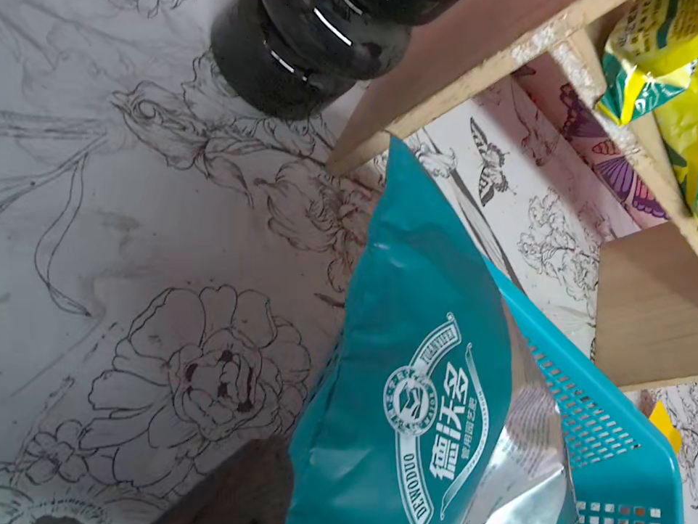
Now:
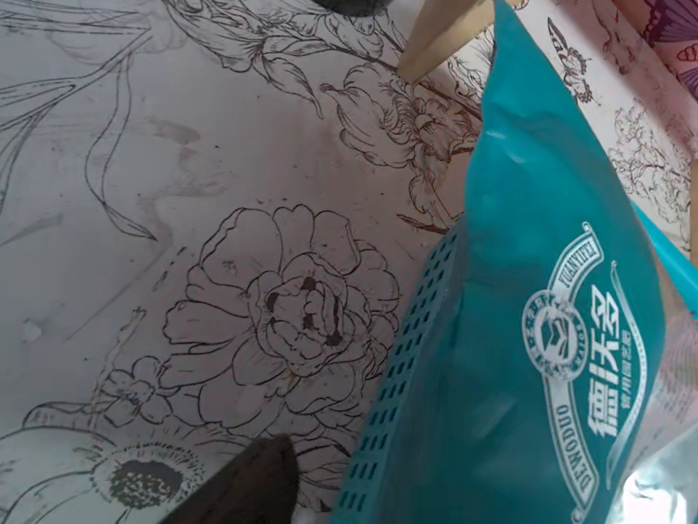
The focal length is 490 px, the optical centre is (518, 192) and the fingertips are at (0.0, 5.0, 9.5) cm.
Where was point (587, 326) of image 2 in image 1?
[438, 394]
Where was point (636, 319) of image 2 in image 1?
[484, 389]
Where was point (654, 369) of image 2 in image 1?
[496, 429]
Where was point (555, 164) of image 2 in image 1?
[429, 267]
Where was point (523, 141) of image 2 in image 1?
[404, 250]
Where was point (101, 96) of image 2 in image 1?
[56, 192]
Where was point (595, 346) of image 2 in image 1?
[443, 410]
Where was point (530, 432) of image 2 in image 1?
[379, 474]
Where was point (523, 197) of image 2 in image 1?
[398, 293]
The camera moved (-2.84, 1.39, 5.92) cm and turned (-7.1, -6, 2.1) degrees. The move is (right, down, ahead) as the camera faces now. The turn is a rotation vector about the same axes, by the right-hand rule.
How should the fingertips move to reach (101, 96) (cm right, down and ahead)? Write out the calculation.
Same point in image 1: (56, 192)
Lens distortion: small, but non-square pixels can throw off triangulation
Depth ≈ 20.4 cm
Right of the camera ≈ -17.4 cm
Down from the camera ≈ -3.7 cm
From the fingertips = (right, down, depth) − fingertips = (-17.4, -3.7, 20.4) − (0.0, 5.0, 9.5) = (-17.4, -8.7, 10.9) cm
Between the fingers? no
